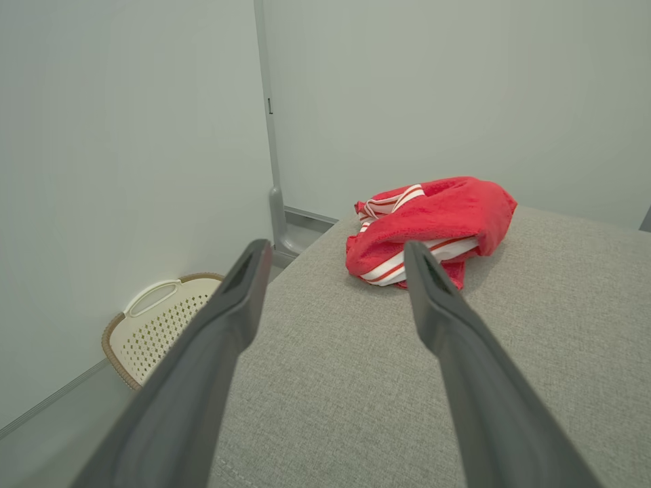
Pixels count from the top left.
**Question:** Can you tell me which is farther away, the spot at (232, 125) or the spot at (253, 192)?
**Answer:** spot at (253, 192)

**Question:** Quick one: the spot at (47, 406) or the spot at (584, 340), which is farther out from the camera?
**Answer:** spot at (47, 406)

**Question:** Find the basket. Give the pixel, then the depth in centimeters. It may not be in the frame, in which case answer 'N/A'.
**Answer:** (161, 321), 64.3 cm

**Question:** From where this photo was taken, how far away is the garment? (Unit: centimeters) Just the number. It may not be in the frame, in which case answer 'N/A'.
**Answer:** 29.2

